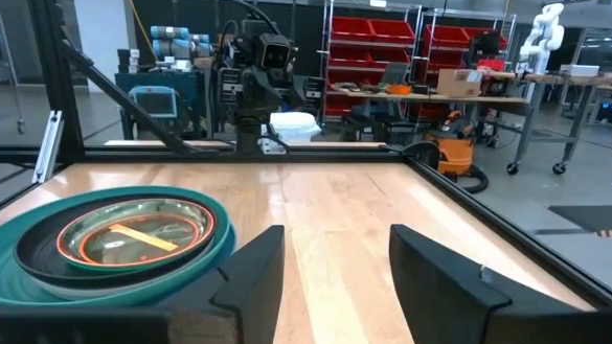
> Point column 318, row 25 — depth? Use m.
4.44 meters
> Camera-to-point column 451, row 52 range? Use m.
4.68 meters
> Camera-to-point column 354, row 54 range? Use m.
4.51 meters
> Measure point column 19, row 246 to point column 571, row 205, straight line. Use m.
3.57 meters
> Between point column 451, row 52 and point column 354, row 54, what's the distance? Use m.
1.37 meters
